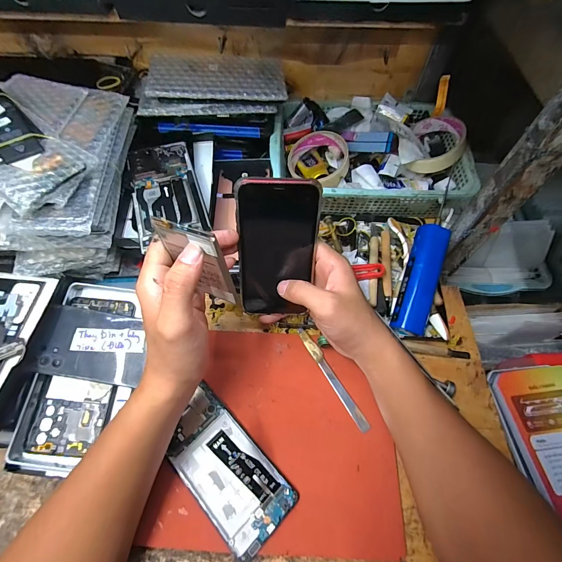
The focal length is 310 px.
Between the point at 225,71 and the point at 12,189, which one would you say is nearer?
the point at 12,189

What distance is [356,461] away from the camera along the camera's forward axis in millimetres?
307

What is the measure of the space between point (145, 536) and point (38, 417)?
0.514ft

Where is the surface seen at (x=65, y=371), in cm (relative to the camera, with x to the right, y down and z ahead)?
(-21.8, 9.2, 31.4)

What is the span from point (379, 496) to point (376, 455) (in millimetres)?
34

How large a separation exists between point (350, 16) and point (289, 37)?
0.10m

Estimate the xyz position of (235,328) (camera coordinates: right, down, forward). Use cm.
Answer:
(-5.5, 5.9, 38.1)

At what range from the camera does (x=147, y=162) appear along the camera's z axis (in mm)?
381

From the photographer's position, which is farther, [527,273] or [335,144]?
[527,273]

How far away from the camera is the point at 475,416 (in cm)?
33.5

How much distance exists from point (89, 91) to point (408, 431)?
1.602ft

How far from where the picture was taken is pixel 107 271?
37.8 centimetres

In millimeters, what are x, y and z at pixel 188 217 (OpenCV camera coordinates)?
(-101, -70, 340)

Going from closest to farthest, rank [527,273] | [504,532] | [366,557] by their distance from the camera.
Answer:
[504,532] → [366,557] → [527,273]

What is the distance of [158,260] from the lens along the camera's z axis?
9.98 inches

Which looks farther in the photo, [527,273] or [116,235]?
[527,273]

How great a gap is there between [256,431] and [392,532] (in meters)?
0.15

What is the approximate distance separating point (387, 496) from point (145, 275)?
11.74 inches

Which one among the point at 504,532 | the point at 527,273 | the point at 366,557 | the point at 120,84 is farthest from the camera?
the point at 527,273

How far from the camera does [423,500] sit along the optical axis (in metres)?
0.27

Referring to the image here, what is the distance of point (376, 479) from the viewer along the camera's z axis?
299 millimetres

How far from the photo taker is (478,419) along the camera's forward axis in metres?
0.33

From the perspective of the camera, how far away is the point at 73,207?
0.30 metres
